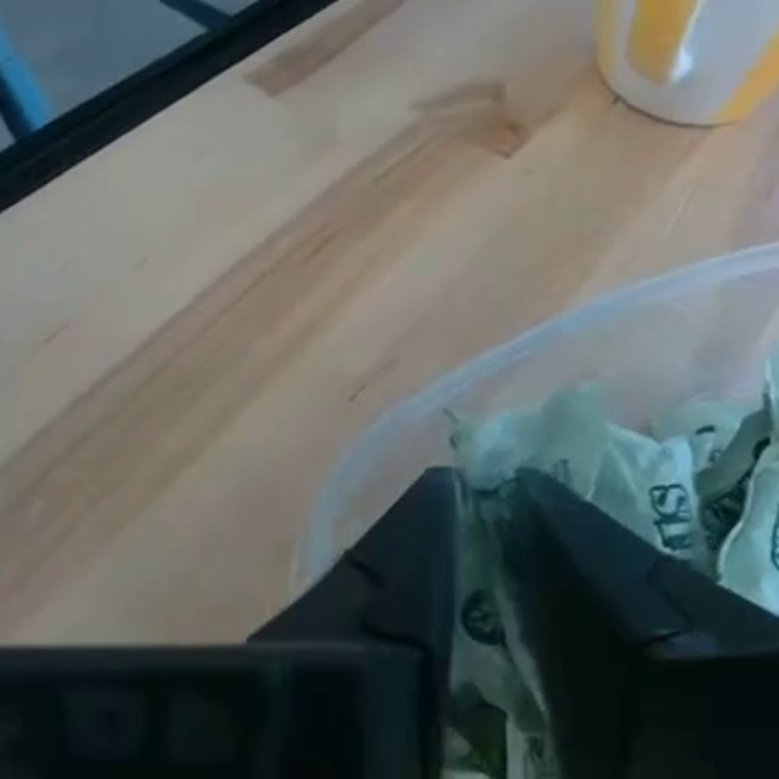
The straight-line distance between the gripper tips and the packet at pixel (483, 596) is 14 millimetres.
